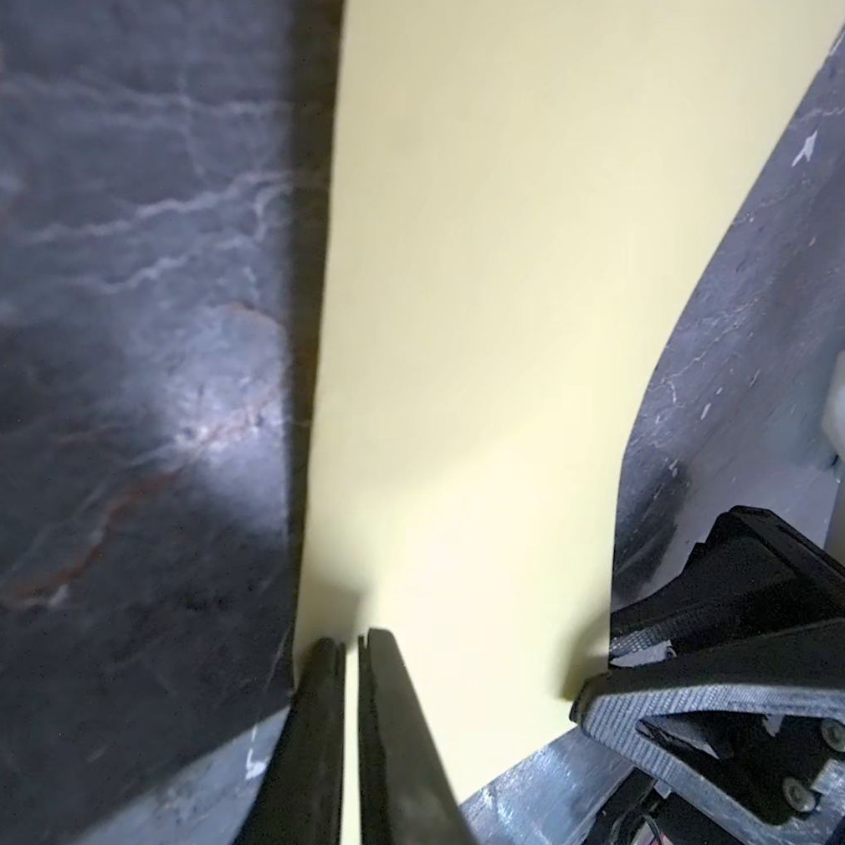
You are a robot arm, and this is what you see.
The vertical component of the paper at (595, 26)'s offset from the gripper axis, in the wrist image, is 0.090 m up.
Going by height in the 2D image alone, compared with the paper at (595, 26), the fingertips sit lower.
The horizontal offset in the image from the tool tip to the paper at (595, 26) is 0.031 m right.
